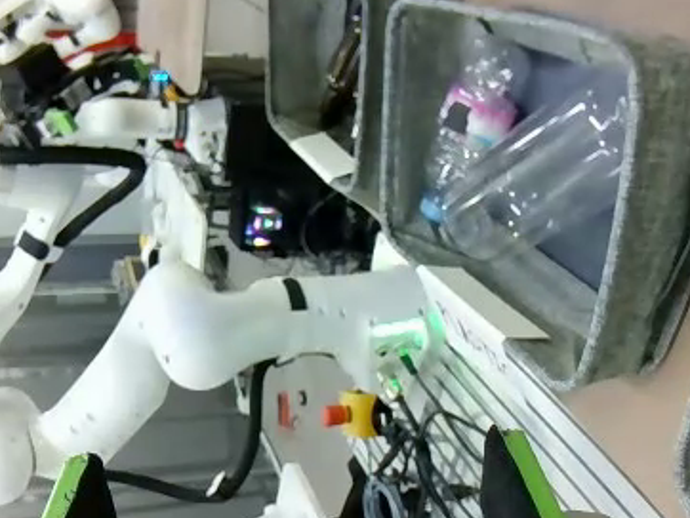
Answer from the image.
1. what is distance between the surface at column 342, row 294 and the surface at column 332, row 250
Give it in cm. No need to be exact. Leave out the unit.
98
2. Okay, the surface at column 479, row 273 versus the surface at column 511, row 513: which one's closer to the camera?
surface at column 511, row 513
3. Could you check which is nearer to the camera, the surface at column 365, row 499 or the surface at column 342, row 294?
surface at column 342, row 294
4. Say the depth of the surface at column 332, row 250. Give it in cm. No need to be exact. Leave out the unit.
181
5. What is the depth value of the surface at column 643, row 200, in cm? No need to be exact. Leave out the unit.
33
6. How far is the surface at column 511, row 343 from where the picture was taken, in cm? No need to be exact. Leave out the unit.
44
